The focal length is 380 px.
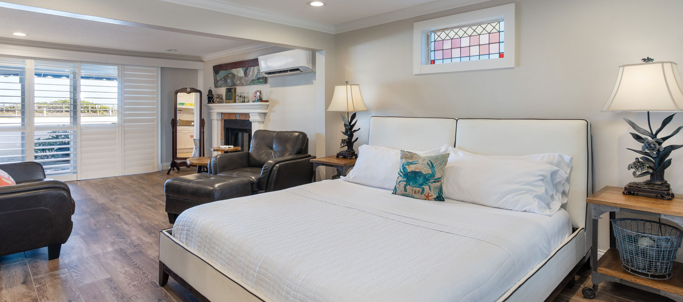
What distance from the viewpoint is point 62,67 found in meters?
5.86

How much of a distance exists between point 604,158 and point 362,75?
241 cm

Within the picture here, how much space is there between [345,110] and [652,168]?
8.08 ft

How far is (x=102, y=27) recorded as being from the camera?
4.59 m

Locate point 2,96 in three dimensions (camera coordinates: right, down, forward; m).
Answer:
(-4.82, -0.77, 5.41)

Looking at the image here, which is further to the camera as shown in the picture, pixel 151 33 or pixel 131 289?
pixel 151 33

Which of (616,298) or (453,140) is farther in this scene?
(453,140)

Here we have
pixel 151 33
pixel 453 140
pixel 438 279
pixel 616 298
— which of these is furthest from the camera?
pixel 151 33

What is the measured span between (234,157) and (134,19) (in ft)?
6.48

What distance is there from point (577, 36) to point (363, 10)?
187 centimetres

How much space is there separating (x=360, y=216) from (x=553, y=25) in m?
2.10

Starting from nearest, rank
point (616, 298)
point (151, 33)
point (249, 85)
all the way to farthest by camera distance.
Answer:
1. point (616, 298)
2. point (151, 33)
3. point (249, 85)

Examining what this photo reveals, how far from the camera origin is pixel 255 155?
15.7 ft

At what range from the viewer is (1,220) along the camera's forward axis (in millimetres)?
2547

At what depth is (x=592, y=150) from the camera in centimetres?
274

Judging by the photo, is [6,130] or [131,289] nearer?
[131,289]

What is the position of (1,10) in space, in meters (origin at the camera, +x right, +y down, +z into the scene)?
(-3.44, -1.42, 3.85)

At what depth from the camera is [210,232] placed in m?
2.02

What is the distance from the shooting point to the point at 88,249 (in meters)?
3.08

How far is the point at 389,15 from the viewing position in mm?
3842

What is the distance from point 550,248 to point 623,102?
1.03 metres

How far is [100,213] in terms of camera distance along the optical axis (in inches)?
163

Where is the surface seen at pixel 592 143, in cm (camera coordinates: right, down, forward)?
(180, -6, 274)
